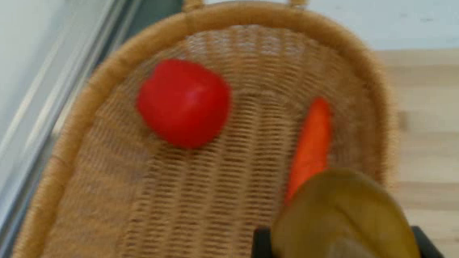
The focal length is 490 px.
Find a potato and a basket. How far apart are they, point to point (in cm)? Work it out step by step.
Potato: pixel (347, 252), depth ≈ 14.4 cm
Basket: pixel (109, 240), depth ≈ 41.1 cm
Gap in the image plane ≈ 14.9 cm
Depth gap = 41.1 − 14.4 = 26.7 cm
Total distance = √(gap in the image plane² + depth gap²) = √(14.9² + 26.7²) = 30.6 cm
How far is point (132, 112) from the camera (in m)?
0.44
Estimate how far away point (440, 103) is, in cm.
42.0
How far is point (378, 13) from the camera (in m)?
0.49
